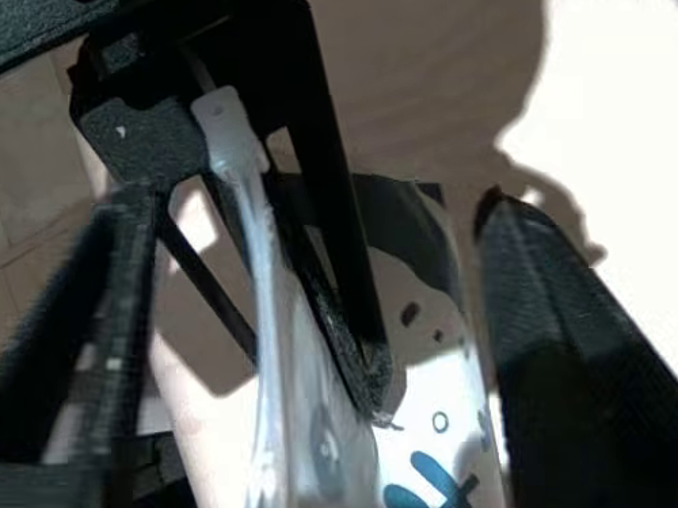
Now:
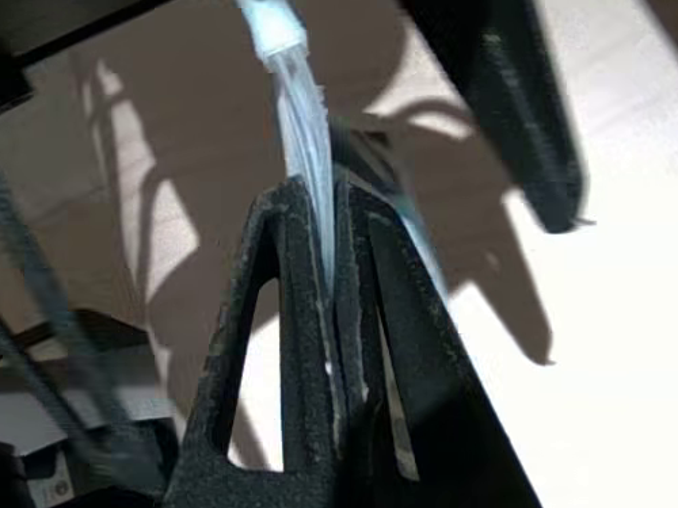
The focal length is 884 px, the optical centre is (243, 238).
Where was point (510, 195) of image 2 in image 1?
hidden
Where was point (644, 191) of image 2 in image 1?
out of view
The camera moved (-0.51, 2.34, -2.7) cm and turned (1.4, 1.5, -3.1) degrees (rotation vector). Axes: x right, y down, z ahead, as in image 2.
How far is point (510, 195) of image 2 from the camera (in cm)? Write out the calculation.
Same point in image 1: hidden, so can't triangulate
Depth by eye ≈ 29.5 cm
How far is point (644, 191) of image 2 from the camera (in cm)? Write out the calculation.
Same point in image 1: out of view, so can't triangulate
Depth by eye ≈ 28.2 cm
